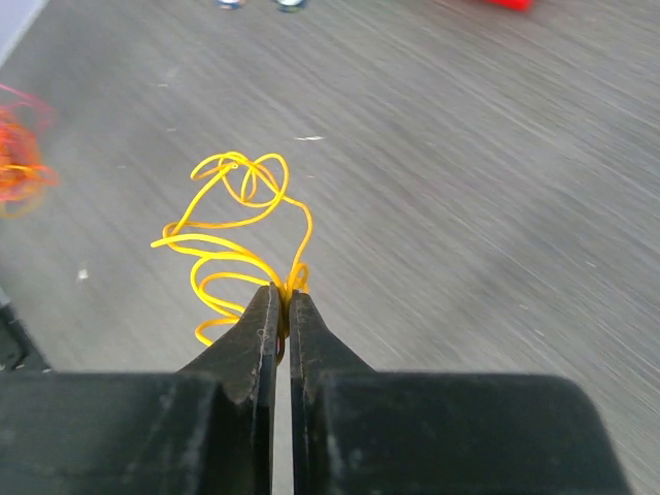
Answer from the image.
With the surface at x=638, y=114 as zero, what's the depth of the surface at x=135, y=68 in inches? A rough figure will do. Spell it out.
=> Five inches
Which object has the greater depth, the surface at x=494, y=277 or the surface at x=94, y=35?
=> The surface at x=94, y=35
How far is the surface at x=582, y=192 from where the picture was taken in inches? A rough figure will do. Spell it out.
=> Fourteen inches
